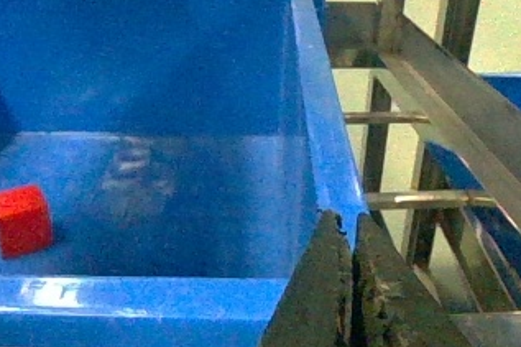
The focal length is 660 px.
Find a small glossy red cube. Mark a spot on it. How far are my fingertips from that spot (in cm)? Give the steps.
Where the fingertips would meet: at (346, 235), depth ≈ 10.1 cm
Small glossy red cube: at (20, 209), depth ≈ 46.2 cm
Forward = object depth − fingertip depth = 46.2 − 10.1 = 36.1 cm
Right of the fingertips ≈ -19.8 cm
Down from the fingertips ≈ 6.4 cm
Straight-line distance = √(forward² + right² + down²) = √(36.1² + (-19.8)² + 6.4²) = 41.7 cm
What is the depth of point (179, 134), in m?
0.663
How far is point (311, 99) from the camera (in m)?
0.320
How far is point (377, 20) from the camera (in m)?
1.076
